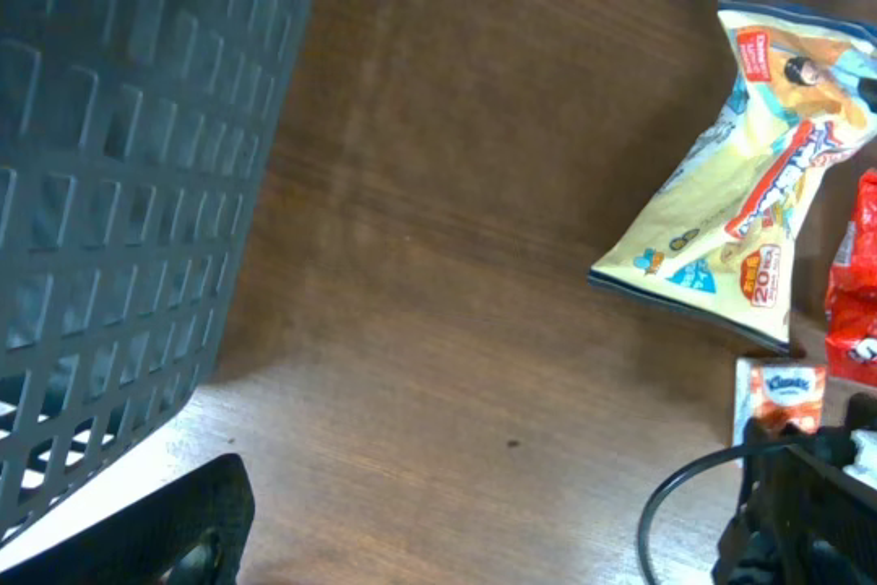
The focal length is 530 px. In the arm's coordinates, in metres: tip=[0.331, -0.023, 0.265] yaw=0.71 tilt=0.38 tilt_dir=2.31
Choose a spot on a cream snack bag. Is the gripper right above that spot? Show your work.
Cream snack bag: pixel (829, 78)
Where the gripper would land: (517, 312)
Offset right in the image ~ 0.158 m
Offset up in the image ~ 0.132 m
Image right, in the arm's axes = (cos(yaw), sin(yaw)) = (cos(0.71), sin(0.71)) = (0.758, 0.652)
Image up, in the arm's axes = (-sin(yaw), cos(yaw)) = (-0.652, 0.758)
Move = offset right * image right + offset up * image up = 0.158 * (0.758, 0.652) + 0.132 * (-0.652, 0.758) = (0.034, 0.203) m
Goal = tip + move = (0.331, -0.023) + (0.034, 0.203) = (0.365, 0.180) m
Length of the move = sqrt(0.034**2 + 0.203**2) = 0.206 m
Lined up (within 0.02 m)? 0.206 >= 0.02, so no
